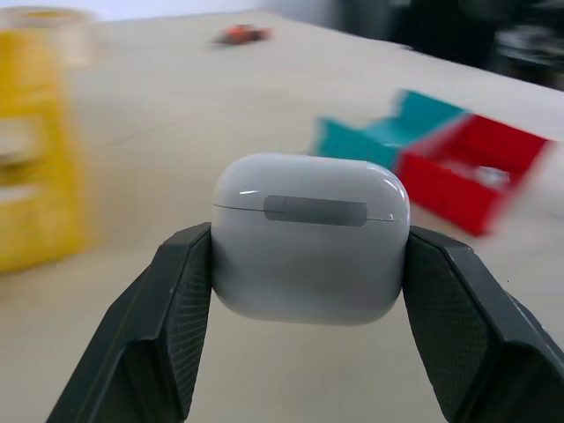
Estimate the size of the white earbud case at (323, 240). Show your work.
True size ≈ 4.8 cm
Edge pixels: (211, 232), (404, 247)
Size in the image = √((404 - 211)² + (247 - 232)²) = 194 px
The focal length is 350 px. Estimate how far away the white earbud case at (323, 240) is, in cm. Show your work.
Depth = focal length · true size / size in the image = 350 · 4.8 / 194 = 8.7 cm
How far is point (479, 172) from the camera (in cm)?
28.7
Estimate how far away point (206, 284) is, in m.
0.088
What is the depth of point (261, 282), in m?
0.087
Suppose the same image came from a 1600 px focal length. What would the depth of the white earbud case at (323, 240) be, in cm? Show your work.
Depth = focal length · true size / size in the image = 1600 · 4.8 / 194 = 39.6 cm
